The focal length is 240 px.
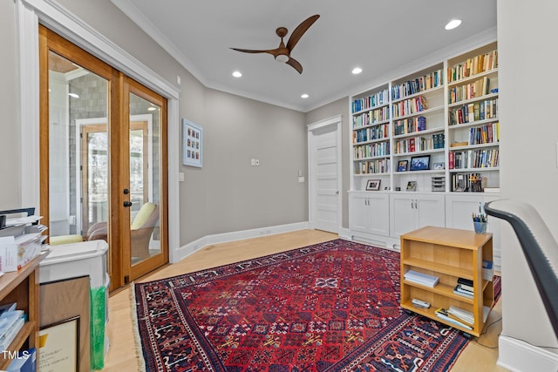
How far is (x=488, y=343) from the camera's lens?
1478 mm

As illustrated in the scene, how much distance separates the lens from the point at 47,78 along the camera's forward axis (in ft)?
5.64

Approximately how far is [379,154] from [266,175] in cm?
213

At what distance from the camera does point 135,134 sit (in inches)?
103

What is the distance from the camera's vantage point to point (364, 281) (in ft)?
7.95

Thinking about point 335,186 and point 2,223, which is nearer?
point 2,223

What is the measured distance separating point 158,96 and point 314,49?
2.10 metres

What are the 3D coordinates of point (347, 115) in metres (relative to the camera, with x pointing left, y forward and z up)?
(-1.31, 4.50, 1.35)

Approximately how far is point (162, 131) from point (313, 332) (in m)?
2.85

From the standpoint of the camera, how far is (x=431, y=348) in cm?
144

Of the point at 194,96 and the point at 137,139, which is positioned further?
the point at 194,96

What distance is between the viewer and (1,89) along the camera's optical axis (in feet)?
4.55

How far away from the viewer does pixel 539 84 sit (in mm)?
1196

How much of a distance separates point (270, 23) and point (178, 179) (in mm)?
2202

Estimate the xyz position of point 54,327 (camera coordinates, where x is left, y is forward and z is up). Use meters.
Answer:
(1.12, 1.17, -0.70)

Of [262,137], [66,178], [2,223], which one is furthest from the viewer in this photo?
[262,137]

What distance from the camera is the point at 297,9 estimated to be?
2365 millimetres

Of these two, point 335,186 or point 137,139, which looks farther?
point 335,186

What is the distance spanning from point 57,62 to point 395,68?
406 centimetres

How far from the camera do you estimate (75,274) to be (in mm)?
1298

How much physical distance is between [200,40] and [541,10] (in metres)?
2.98

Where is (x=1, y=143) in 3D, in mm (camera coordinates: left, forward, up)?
(1633, 1383, 251)

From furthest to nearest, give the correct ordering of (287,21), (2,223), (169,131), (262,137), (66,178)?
(262,137) → (169,131) → (287,21) → (66,178) → (2,223)
